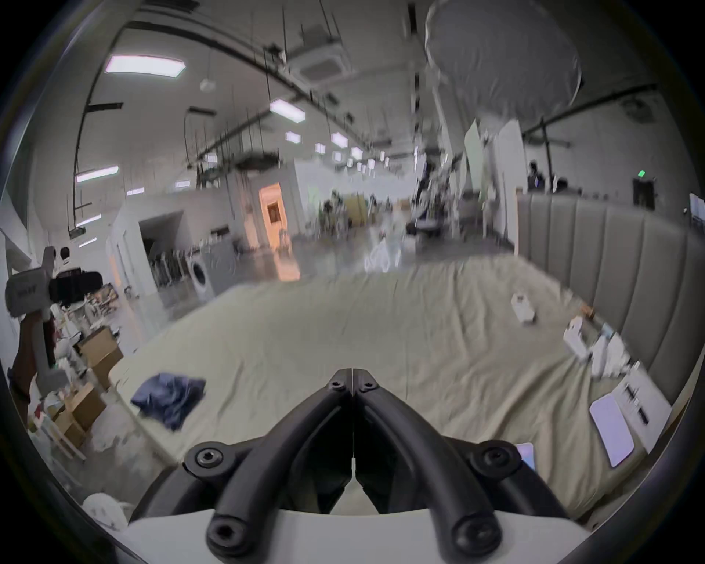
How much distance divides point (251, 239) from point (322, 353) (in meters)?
8.083

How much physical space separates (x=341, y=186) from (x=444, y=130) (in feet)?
13.867

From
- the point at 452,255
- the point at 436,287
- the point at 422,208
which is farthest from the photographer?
the point at 422,208

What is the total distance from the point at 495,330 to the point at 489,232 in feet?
13.287

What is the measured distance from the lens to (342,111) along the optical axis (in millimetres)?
6318

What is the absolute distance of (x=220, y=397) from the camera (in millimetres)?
418

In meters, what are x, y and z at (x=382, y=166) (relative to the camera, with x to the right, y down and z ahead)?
(1.096, -4.347, 7.002)

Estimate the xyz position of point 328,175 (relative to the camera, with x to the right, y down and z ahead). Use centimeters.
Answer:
(-91.5, -406.5, 727.5)

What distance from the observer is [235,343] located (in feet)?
2.181

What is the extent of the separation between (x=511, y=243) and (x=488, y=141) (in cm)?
200.8

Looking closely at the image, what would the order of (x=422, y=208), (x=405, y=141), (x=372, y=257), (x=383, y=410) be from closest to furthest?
(x=383, y=410), (x=372, y=257), (x=422, y=208), (x=405, y=141)

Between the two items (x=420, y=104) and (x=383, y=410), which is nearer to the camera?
(x=383, y=410)

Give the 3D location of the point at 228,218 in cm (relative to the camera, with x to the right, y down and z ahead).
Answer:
(-488.6, -252.1, 706.0)

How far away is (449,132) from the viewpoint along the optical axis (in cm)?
444.1

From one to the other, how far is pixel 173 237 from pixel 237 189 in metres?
3.071

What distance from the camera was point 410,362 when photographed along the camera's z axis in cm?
46.5

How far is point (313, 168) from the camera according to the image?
7197mm

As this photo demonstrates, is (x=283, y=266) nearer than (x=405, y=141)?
Yes

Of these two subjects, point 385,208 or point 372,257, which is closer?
point 372,257

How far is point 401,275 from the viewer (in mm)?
1004

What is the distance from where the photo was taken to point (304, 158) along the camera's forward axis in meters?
7.049

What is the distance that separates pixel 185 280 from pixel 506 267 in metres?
7.711

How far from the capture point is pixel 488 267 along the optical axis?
0.881 meters
